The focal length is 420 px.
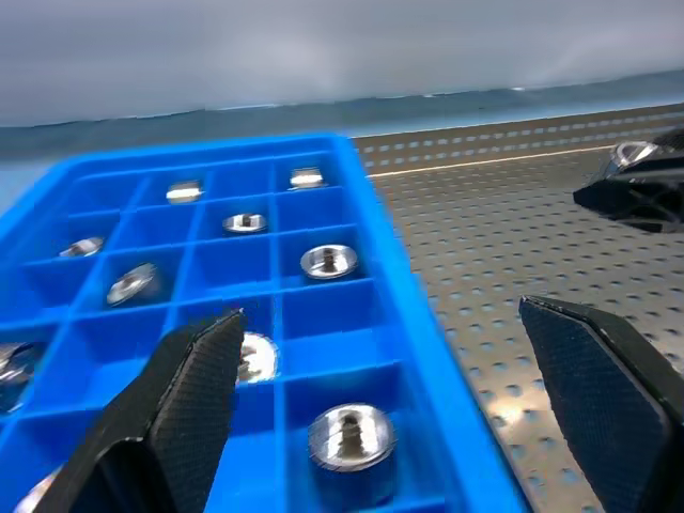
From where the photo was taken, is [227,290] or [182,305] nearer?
[182,305]

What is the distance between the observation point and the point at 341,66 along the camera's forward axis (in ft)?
1.79

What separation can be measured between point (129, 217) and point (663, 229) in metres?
0.28

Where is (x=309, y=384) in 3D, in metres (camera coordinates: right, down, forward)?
(-0.013, 0.050, 0.167)

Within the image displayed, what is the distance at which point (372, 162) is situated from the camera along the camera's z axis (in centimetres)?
40.2

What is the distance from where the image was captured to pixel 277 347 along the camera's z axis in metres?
0.19

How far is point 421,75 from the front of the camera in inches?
22.30

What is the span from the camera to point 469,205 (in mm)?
363

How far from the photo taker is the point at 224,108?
56.4cm

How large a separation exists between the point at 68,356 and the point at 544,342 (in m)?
0.20

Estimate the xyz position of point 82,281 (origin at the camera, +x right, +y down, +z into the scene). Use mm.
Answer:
(-154, 14, 250)

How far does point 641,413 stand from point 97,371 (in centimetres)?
23.3

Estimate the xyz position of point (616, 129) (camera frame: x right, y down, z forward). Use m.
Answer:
(0.292, -0.138, 0.447)

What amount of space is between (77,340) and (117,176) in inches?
6.12

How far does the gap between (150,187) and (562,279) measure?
0.991 feet

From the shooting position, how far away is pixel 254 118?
1.750 feet

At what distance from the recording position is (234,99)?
0.56m

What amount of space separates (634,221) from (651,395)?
8.3 cm

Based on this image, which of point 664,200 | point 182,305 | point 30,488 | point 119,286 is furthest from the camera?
point 119,286

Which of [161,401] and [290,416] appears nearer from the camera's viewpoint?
[161,401]

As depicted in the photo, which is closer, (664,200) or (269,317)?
(664,200)

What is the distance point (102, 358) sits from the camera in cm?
21.8

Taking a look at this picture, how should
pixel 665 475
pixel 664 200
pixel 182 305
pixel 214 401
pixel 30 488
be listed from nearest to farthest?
pixel 665 475, pixel 214 401, pixel 664 200, pixel 30 488, pixel 182 305
